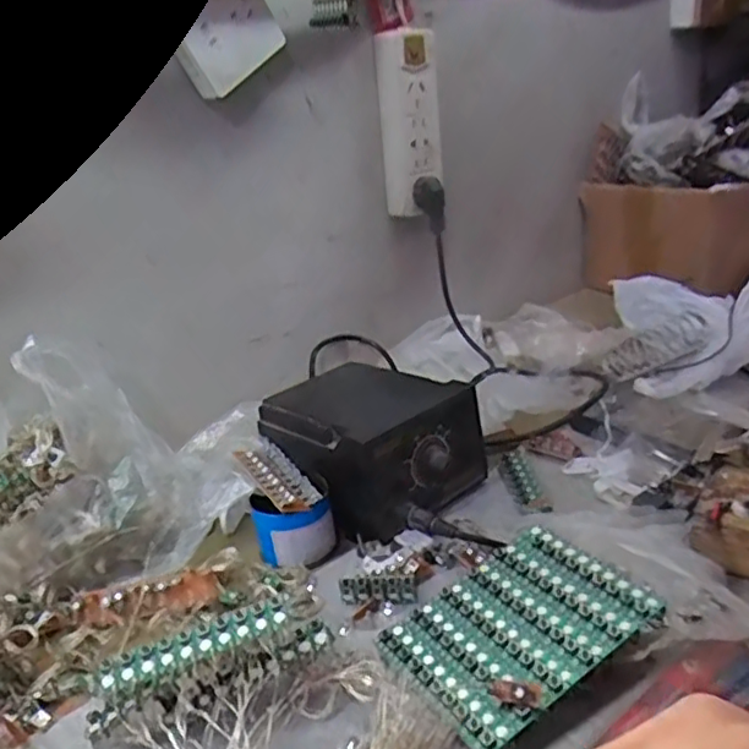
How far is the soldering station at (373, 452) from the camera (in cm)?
53.9
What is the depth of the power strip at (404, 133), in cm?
67.3
